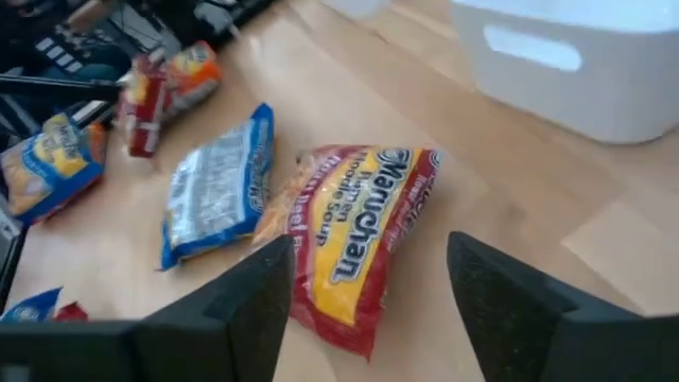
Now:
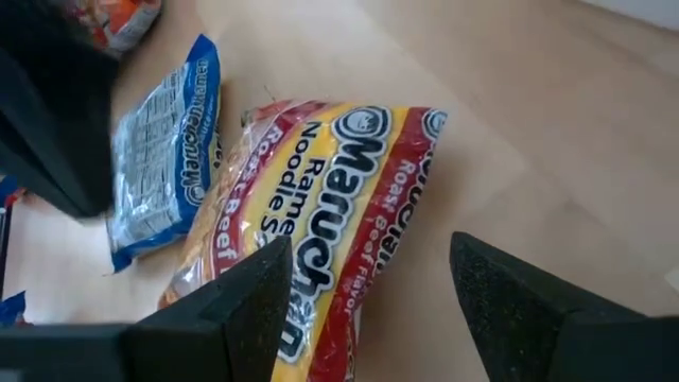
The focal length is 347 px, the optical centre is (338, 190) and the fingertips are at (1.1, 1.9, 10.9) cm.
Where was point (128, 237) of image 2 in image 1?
[193, 234]
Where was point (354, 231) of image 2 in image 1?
[391, 209]
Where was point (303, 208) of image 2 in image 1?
[358, 197]
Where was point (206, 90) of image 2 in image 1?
[266, 137]
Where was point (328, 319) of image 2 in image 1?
[369, 271]
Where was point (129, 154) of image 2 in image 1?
[200, 175]
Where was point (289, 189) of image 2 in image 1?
[346, 187]
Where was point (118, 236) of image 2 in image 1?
[180, 234]
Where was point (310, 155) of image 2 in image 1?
[361, 169]
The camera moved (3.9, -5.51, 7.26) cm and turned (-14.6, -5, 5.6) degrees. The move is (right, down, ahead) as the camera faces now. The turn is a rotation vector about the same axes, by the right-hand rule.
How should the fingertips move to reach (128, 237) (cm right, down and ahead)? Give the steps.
In image 1: (193, 234)
Lens distortion: small
With the camera's turn undone = (193, 234) rotated by (14.6, 5, -5.6) degrees = (229, 157)
Shift in x = 229 - 128 = 101 px
Pixels from centre = 229 - 338 = -109 px
Depth = (focal length × move right - pixels from centre × move ahead) / shift = (347 × 3.9 - (-109) × 7.26) / 101 = (1353.3 - (-791.34)) / 101 = 2144.64 / 101 = 21.2 cm
Right of the camera ≈ -13.0 cm
Down from the camera ≈ 2.9 cm
Offset = (right, down, depth) - fingertips = (-13.0, 2.9, 21.2) - (1.1, 1.9, 10.9) = (-14.1, 1.0, 10.3) cm
Would the fingertips close on that exact spot? no
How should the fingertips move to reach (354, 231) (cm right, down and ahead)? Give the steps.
In image 1: (391, 209)
Lens distortion: small
With the camera's turn undone = (391, 209) rotated by (14.6, 5, -5.6) degrees = (421, 112)
Shift in y = 112 - 231 = -119 px
Pixels from centre = 112 - 190 = -78 px
Depth = (focal length × move down - pixels from centre × move ahead) / shift = (347 × (-5.51) - (-78) × 7.26) / (-119) = (-1911.97 - (-566.28)) / (-119) = -1345.69 / (-119) = 11.3 cm
Right of the camera = (x - centre x) × depth / focal length = (354 - 338) × 11.3 / 347 = 0.5 cm
Down from the camera = (y - centre y) × depth / focal length = (231 - 190) × 11.3 / 347 = 1.3 cm
Offset = (right, down, depth) - fingertips = (0.5, 1.3, 11.3) - (1.1, 1.9, 10.9) = (-0.6, -0.6, 0.4) cm
Would the fingertips close on that exact spot? maybe
